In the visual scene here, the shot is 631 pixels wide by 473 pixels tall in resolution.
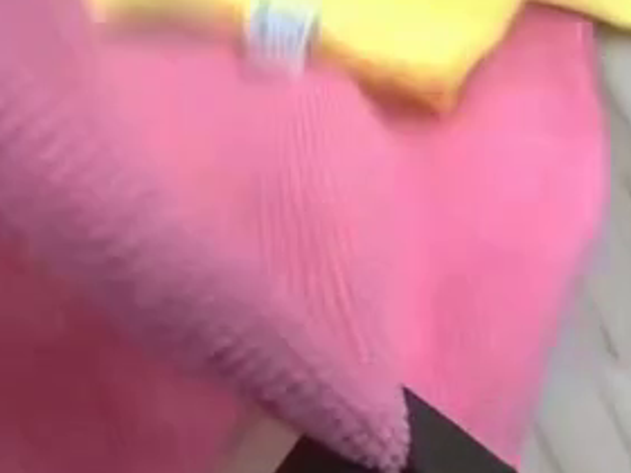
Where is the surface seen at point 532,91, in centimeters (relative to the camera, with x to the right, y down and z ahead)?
(7.5, -5.0, 26.0)

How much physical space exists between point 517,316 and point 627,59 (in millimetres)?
126

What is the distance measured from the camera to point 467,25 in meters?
0.247

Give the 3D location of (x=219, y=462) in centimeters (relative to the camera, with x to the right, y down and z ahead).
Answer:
(-2.6, 6.2, 19.7)

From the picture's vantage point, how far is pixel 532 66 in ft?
0.874

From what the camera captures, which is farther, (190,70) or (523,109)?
(523,109)

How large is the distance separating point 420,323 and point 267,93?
0.081 m

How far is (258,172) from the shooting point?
0.651 feet

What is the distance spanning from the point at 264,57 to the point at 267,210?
64mm

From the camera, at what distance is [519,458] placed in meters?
0.208

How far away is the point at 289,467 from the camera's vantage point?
7.6cm

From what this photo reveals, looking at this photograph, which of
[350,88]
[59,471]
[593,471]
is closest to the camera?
[59,471]

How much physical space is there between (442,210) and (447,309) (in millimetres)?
33

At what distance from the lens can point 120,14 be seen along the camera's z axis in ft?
0.772

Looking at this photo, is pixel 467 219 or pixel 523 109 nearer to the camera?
pixel 467 219

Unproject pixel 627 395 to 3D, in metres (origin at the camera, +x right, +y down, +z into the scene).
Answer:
(0.093, 0.048, 0.220)

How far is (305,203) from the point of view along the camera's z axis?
195 mm

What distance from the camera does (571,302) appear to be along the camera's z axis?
0.762 ft

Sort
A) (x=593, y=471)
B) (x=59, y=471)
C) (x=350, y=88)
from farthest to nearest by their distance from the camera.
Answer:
(x=350, y=88) > (x=593, y=471) > (x=59, y=471)

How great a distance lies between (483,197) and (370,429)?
0.516 ft

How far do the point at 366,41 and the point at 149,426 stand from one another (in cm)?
13.6

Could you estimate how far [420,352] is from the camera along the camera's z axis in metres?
0.199
